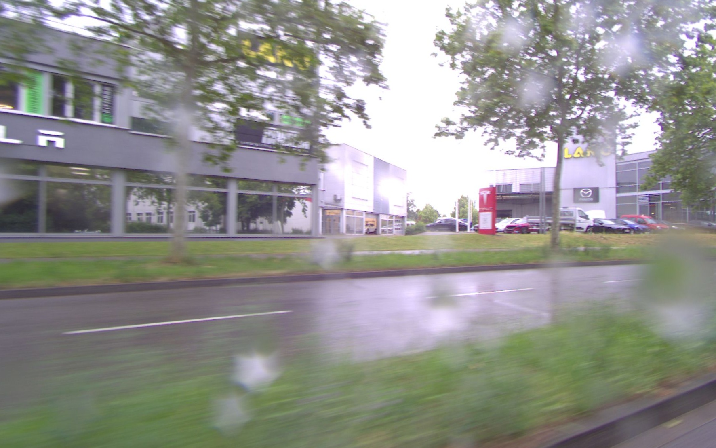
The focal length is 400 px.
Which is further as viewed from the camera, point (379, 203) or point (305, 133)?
point (379, 203)

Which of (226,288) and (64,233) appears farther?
(64,233)

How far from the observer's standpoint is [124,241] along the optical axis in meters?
16.4

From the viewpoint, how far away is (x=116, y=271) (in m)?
8.58

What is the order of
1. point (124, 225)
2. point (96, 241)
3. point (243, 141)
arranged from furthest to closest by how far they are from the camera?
point (243, 141) → point (124, 225) → point (96, 241)

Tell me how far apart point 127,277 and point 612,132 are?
20.3 m

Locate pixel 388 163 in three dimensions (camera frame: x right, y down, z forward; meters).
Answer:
(4.76, -9.01, 61.14)

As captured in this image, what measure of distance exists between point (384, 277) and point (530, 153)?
44.1 ft

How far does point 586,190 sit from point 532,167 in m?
10.2

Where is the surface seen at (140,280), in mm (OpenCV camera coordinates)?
(-4630, 1149, 8647)

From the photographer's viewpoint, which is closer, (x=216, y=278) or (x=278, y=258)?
(x=216, y=278)

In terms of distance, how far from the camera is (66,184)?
17.1 meters

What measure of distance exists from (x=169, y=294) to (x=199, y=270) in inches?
35.3

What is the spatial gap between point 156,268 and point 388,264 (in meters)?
5.95

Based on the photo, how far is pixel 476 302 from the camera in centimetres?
756

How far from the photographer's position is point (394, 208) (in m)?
63.6

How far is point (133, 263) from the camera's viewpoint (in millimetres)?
10107

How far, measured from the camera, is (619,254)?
646 inches

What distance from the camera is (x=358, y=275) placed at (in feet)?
35.0

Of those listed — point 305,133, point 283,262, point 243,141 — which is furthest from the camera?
point 243,141

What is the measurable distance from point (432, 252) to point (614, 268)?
611 centimetres

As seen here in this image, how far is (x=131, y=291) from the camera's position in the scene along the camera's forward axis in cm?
822

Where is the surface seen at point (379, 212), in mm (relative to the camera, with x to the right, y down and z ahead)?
(3155, -1621, 57823)
